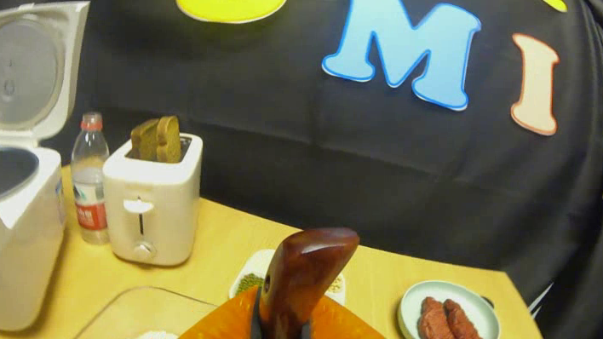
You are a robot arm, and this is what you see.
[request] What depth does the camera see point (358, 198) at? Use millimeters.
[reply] The depth is 595 millimeters.
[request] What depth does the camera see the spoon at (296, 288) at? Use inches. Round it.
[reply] About 3 inches.
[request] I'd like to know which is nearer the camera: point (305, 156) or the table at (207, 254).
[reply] It's the table at (207, 254).
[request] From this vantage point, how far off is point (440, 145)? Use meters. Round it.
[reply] 0.55 meters from the camera.
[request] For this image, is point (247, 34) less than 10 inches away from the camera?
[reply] No
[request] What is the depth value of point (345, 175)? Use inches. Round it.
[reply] 23 inches, roughly.
